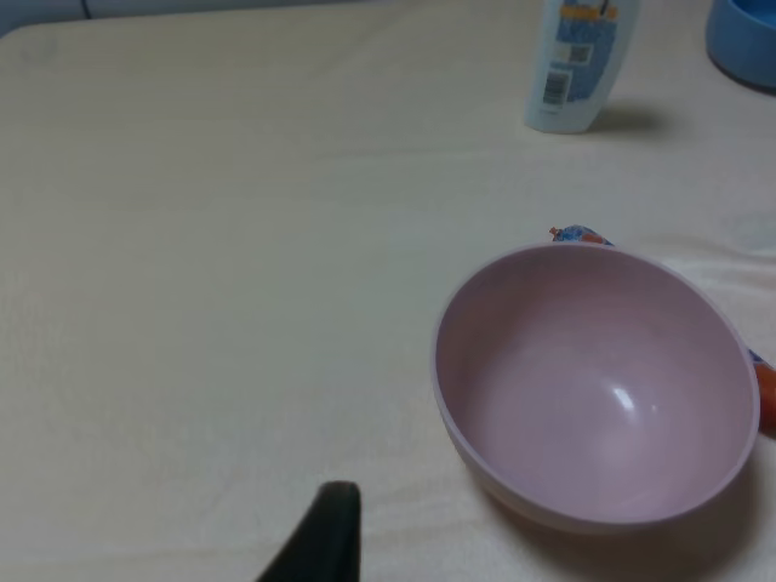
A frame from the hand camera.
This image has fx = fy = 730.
**Question:** Depth to the big pink bowl at x=597, y=386, please.
1. 0.397 metres 2. 0.250 metres
**Answer:** 1

**Question:** Planning a pinch grasp: is the big pink bowl at x=597, y=386 narrower than the 0.06 metres finger gap?
1. Yes 2. No
**Answer:** 2

